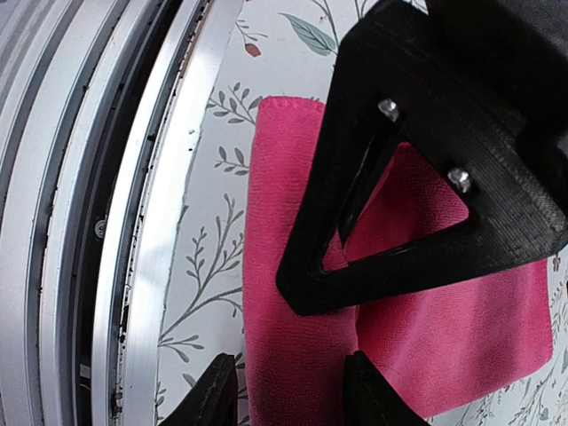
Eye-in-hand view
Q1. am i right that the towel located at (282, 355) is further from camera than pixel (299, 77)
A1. no

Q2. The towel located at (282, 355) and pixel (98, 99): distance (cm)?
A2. approx 13 cm

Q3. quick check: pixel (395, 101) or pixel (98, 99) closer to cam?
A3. Pretty sure it's pixel (395, 101).

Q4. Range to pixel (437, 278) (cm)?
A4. Depth: 6 cm.

